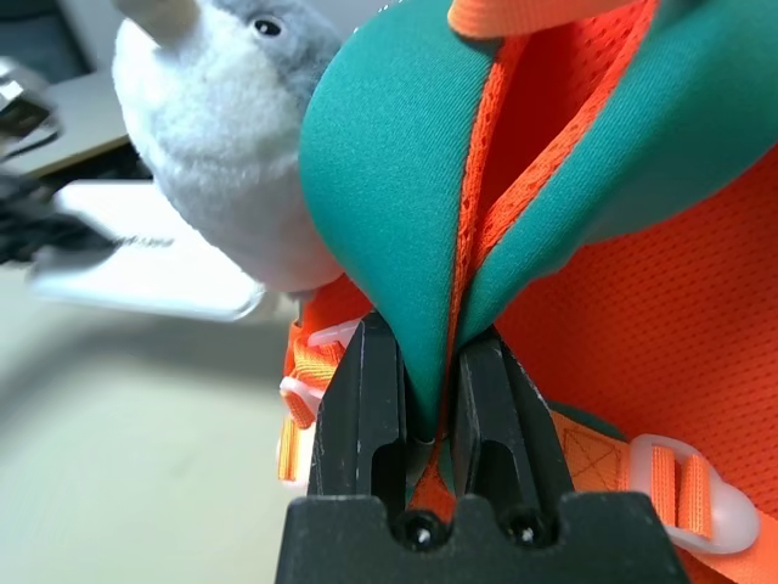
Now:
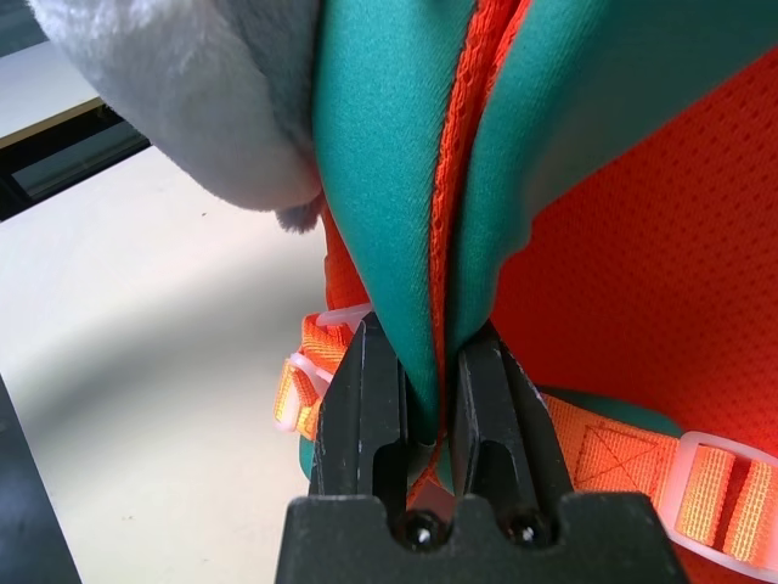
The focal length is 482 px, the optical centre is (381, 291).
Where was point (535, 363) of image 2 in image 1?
hidden
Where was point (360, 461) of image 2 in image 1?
on the gripper
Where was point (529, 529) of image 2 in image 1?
on the gripper
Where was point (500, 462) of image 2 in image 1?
on the gripper
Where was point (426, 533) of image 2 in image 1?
on the gripper
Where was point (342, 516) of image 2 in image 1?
on the gripper
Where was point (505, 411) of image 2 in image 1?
on the gripper
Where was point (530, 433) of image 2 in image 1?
on the gripper
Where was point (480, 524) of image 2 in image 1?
on the gripper
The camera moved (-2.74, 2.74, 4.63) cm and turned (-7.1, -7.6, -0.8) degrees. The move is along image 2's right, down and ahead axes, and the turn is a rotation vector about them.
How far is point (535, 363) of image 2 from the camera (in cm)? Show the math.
Match in image 1: hidden, so can't triangulate
Estimated depth ~ 18.4 cm
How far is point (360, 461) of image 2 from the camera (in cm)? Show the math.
Match in image 1: it moves with the camera, so can't triangulate
Estimated depth ~ 7.5 cm
